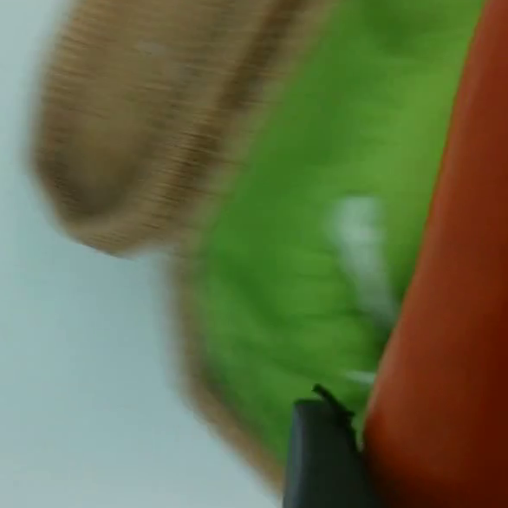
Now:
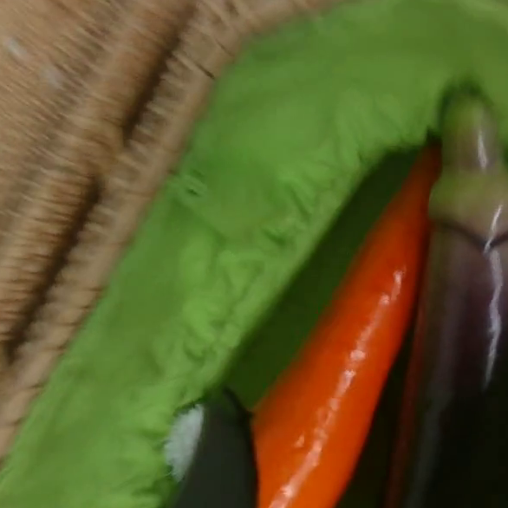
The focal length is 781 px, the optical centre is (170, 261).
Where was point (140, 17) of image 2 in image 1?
out of view
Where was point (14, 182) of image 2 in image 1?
[233, 16]
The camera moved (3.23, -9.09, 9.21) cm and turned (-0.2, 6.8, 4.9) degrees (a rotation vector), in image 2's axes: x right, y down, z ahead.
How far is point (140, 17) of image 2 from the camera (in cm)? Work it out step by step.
In image 1: out of view, so can't triangulate
Estimated depth ≈ 21.5 cm
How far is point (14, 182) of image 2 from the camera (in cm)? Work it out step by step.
In image 1: (233, 16)
Lens distortion: small
With the camera's turn undone = (233, 16) rotated by (0.2, -6.8, -4.9) degrees = (119, 13)
Disparity in y = 13 − 182 = -169 px
Pixels from centre = 13 − 261 = -248 px
Depth = (focal length × move down − pixels from centre × move ahead) ÷ disparity = (781 × (-9.09) − (-248) × 9.21) ÷ (-169) = (-7099.29 − (-2284.08)) ÷ (-169) = -4815.21 ÷ (-169) = 28.5 cm
